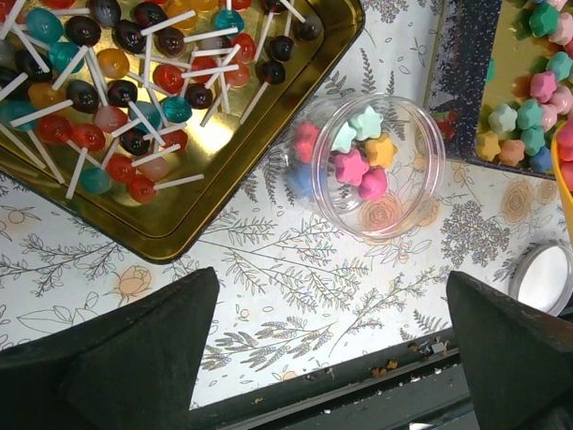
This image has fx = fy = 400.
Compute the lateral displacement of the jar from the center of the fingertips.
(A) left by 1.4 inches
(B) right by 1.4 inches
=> B
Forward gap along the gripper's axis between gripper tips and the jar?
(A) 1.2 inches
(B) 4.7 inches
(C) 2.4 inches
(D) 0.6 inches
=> B
